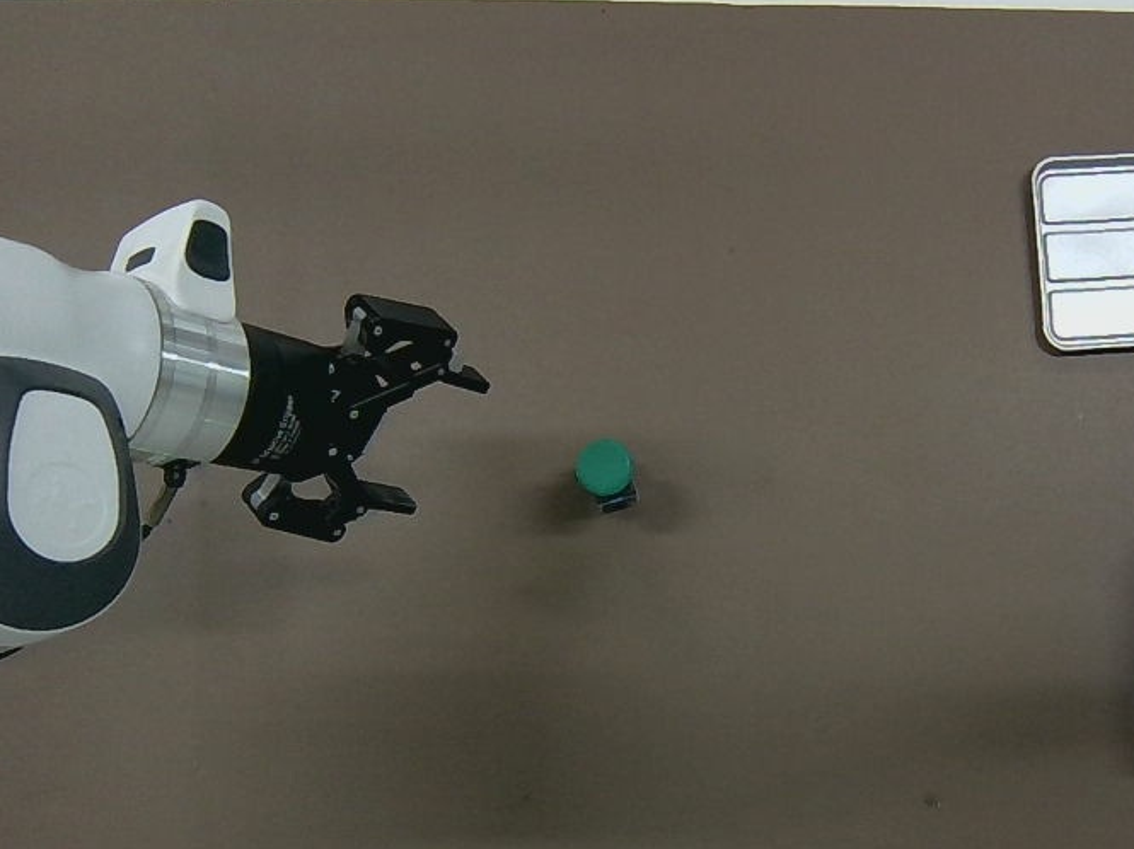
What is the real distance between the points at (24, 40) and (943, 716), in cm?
85.5
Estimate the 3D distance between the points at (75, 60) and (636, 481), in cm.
53.3
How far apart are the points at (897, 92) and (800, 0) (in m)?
0.102
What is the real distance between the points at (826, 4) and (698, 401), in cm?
32.1
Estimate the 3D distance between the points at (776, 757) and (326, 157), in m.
0.559
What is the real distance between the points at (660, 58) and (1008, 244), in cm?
29.8
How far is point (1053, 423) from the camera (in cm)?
85.9
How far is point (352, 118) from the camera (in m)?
0.881
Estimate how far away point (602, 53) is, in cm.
88.2
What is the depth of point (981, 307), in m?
0.871
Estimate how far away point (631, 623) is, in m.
0.846
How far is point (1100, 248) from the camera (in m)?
0.877
